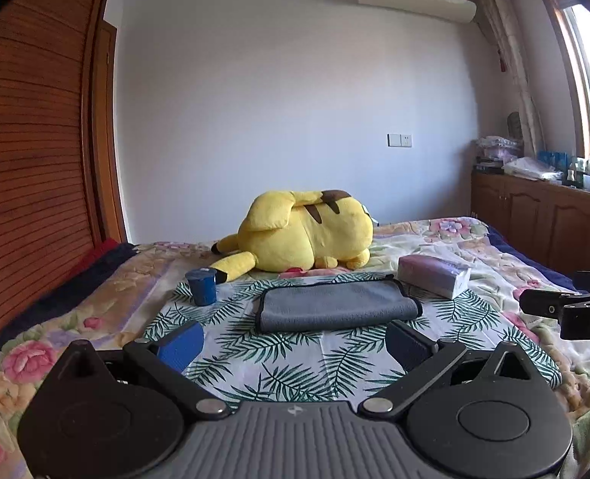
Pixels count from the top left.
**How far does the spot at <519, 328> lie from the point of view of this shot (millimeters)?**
369 millimeters from the camera.

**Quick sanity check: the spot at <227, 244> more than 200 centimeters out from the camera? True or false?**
False.

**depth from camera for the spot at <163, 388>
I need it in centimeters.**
Its depth is about 6.4 centimeters.

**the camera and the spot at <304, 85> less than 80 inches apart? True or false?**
True.

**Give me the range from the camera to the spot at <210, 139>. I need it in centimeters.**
Depth: 157.9 centimeters.

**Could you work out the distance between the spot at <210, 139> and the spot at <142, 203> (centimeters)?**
I'd say 61.3 centimeters.

